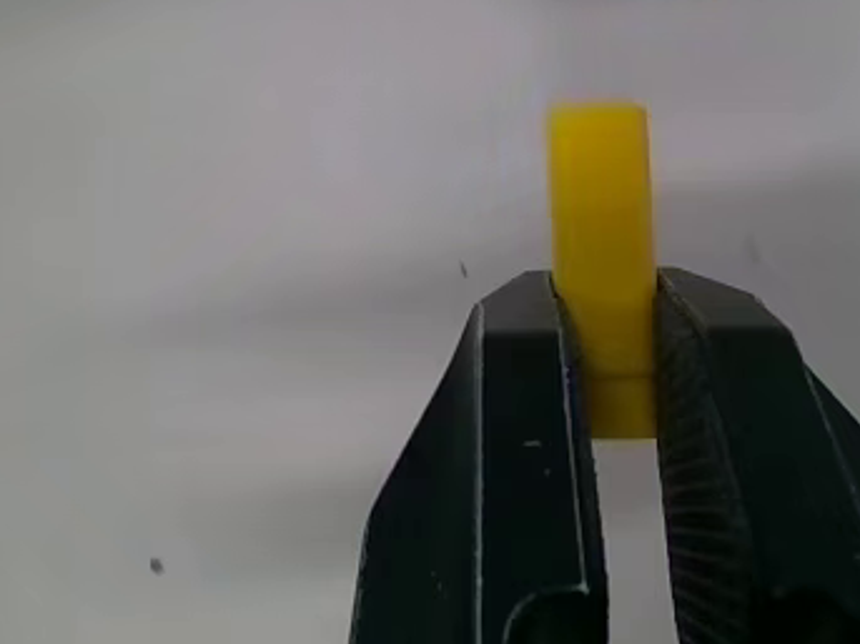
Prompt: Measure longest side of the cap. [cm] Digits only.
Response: 3.1

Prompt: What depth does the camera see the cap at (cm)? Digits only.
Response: 9.1

